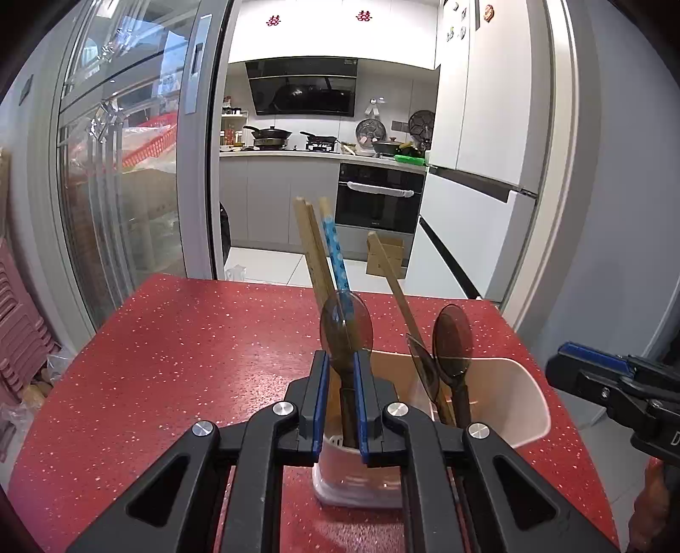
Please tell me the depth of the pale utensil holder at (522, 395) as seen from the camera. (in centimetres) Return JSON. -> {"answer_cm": 15.1}
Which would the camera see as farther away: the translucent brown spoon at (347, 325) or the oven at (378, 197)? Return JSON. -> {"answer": "oven"}
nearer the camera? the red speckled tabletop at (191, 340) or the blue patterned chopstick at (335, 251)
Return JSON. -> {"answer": "blue patterned chopstick"}
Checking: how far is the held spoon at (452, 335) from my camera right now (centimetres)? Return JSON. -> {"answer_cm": 15.7}
